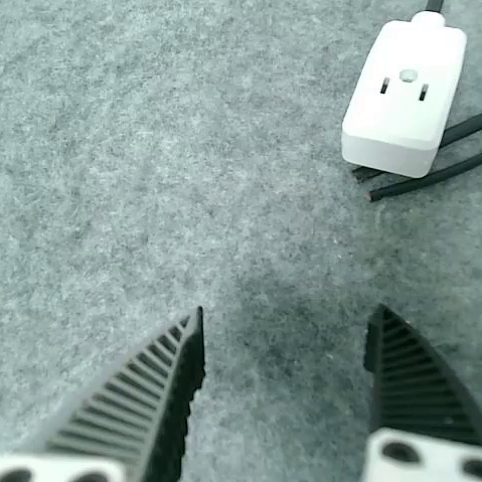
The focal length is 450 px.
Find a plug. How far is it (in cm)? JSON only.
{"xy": [396, 115], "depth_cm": 13.8}
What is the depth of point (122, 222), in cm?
16.8
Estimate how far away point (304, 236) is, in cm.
15.7
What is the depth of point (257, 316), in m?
0.151
